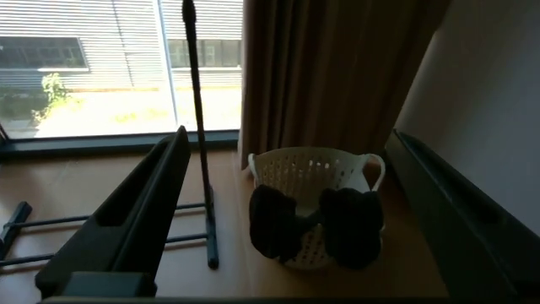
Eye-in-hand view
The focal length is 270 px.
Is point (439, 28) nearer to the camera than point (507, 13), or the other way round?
Point (507, 13)
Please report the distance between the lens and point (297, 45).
42 inches
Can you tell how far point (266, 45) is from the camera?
41 inches
